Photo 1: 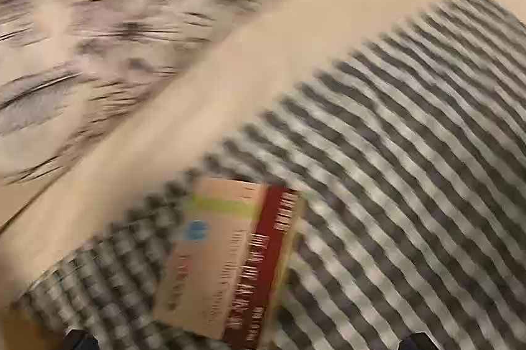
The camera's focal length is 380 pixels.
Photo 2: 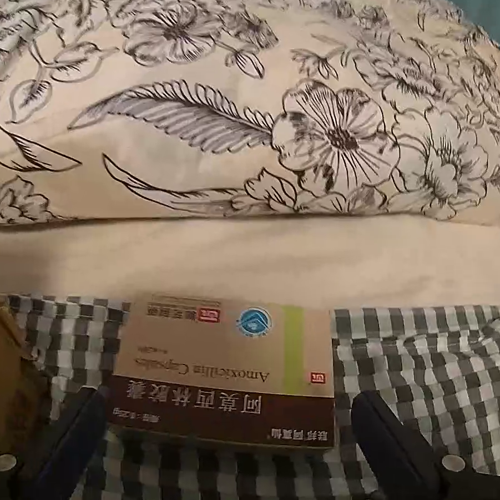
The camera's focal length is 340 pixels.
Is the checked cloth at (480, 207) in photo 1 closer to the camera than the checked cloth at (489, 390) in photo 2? nope
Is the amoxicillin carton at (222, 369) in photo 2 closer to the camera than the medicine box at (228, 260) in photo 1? yep
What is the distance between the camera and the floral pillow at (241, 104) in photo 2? approx. 201 mm
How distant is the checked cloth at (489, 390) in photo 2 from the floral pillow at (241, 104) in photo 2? approx. 248 mm
